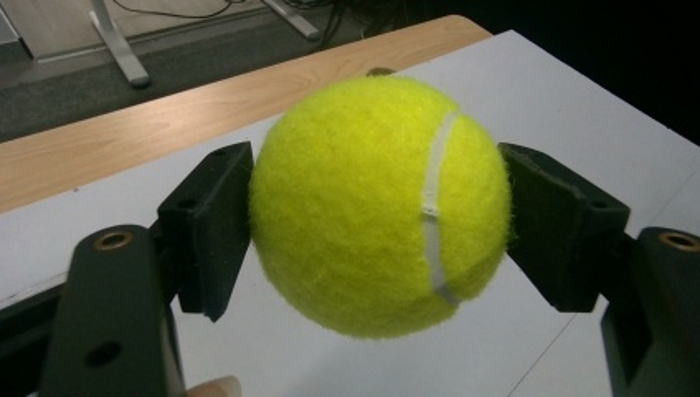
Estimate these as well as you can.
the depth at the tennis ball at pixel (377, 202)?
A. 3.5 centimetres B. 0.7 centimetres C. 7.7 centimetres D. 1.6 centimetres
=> C
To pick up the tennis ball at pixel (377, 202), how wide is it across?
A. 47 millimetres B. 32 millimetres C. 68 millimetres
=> C
